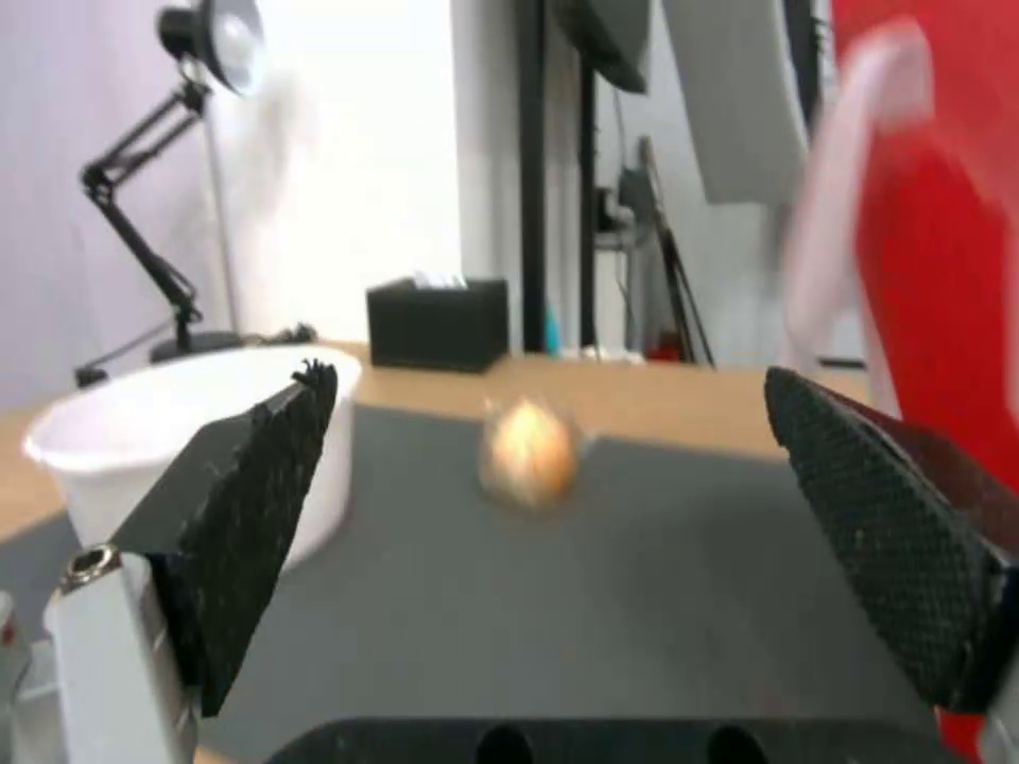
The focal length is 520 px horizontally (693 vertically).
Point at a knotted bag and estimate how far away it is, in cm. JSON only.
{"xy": [529, 451], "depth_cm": 45.2}
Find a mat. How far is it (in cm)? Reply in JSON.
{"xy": [637, 595], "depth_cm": 36.6}
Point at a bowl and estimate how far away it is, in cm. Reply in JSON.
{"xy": [170, 423], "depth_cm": 47.5}
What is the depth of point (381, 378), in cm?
80.3
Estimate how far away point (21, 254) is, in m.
1.116
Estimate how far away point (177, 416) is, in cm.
48.3
